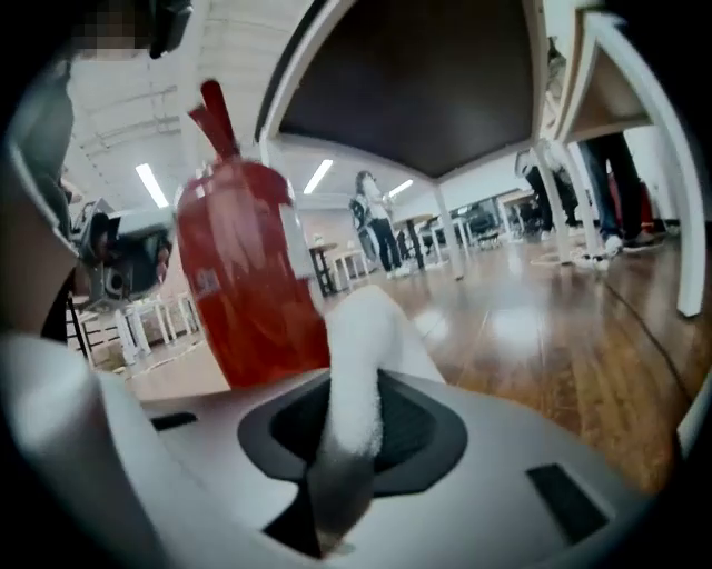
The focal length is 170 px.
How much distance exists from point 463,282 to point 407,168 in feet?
2.606

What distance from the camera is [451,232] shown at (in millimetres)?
1079

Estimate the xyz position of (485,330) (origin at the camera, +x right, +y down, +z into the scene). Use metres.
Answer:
(0.395, 0.144, 0.436)

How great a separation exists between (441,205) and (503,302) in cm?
81.1

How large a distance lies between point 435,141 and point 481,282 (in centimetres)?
80.5

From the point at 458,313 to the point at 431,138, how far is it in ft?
2.533

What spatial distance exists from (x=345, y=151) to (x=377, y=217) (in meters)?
1.478

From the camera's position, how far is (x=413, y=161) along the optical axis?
30.13 inches

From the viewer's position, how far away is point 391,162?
2.387 feet

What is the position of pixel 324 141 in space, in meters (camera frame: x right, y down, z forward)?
(-0.116, -0.498, 0.478)

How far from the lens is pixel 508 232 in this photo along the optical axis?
222.0 cm

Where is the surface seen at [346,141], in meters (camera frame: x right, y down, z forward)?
(-0.041, -0.535, 0.519)

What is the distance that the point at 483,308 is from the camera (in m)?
0.579

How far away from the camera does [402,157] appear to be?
0.703 m

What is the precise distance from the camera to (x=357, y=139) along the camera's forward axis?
1.699ft

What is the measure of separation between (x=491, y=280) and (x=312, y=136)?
1134 mm

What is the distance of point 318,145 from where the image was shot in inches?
18.41

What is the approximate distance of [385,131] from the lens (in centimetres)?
50.0
